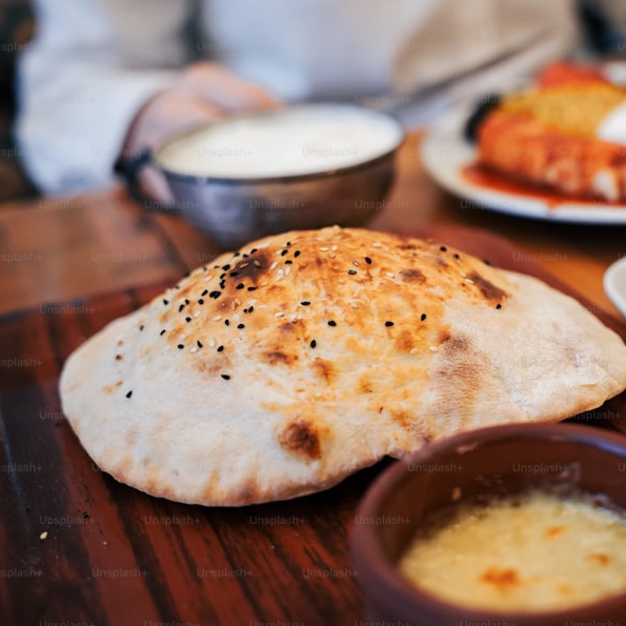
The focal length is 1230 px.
[INFO] the flatbread located at [325, 366] depth (from camera): 507 millimeters
[INFO] the white yogurt in bowl located at [282, 142] to the white ceramic plate located at [560, 208] straight line: 160 millimeters
[INFO] range the flatbread located at [325, 366] to the melted cheese dish located at [531, 552]: 125 millimeters
[INFO] measured distance the surface at [196, 497] to the surface at [137, 391]: 61 millimeters
